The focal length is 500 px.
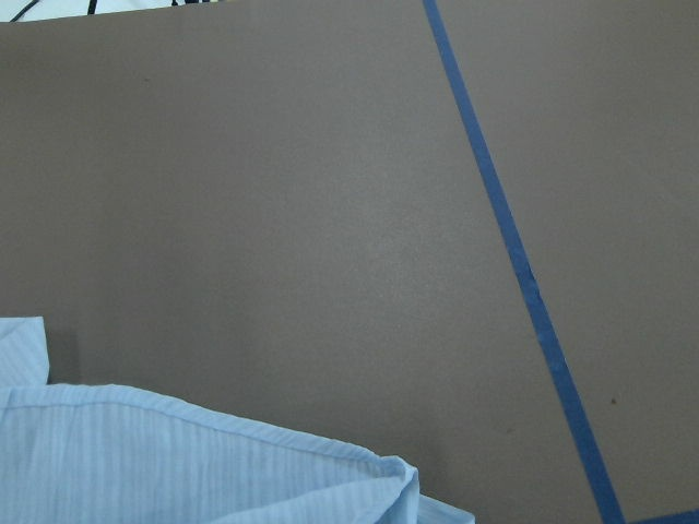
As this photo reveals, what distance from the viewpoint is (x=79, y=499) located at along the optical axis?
0.738 feet

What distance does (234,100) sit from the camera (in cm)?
34.7

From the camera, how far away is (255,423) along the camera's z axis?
239 mm

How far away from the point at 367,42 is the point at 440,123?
94 mm

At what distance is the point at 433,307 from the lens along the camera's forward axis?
274mm

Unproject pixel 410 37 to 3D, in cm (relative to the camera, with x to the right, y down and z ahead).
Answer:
(4.4, -16.7, 37.9)

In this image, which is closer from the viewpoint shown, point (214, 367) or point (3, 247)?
point (214, 367)

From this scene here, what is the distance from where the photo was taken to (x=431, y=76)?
359mm

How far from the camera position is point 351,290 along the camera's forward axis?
278 mm

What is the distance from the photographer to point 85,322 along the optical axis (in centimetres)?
26.8

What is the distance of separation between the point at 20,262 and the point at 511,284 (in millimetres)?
277

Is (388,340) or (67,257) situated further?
(67,257)

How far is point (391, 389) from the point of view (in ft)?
0.829

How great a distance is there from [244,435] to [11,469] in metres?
0.108

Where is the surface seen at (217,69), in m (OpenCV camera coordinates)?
(-0.095, -0.137, 0.362)

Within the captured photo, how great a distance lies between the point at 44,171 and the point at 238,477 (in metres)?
0.227

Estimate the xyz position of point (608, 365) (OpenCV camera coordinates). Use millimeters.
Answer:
(132, 54, 259)

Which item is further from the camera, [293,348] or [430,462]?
[293,348]

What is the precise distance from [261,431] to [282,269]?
89mm

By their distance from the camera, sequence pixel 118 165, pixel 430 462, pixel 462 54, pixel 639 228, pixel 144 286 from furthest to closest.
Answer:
pixel 462 54
pixel 118 165
pixel 639 228
pixel 144 286
pixel 430 462

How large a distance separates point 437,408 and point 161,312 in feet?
0.501

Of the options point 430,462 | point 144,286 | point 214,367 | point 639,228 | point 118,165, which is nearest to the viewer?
point 430,462

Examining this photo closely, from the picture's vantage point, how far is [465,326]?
10.58 inches
